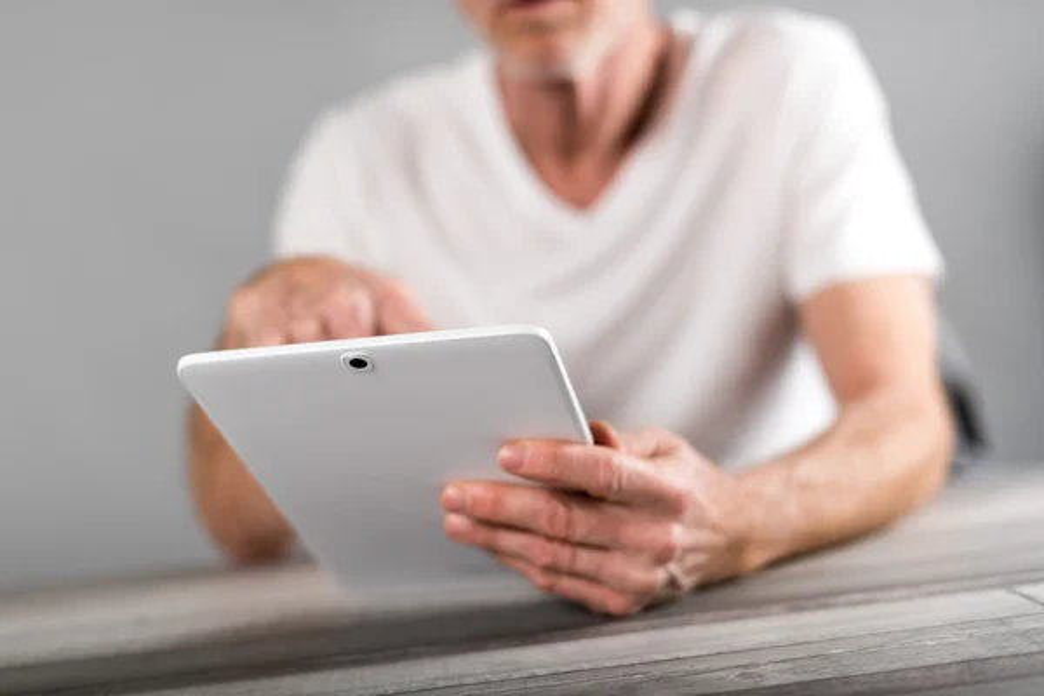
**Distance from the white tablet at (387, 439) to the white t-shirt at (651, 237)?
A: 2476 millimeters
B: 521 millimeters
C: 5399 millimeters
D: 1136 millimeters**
B

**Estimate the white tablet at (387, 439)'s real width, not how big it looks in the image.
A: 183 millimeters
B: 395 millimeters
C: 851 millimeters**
A

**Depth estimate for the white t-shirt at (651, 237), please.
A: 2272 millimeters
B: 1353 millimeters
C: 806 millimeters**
B

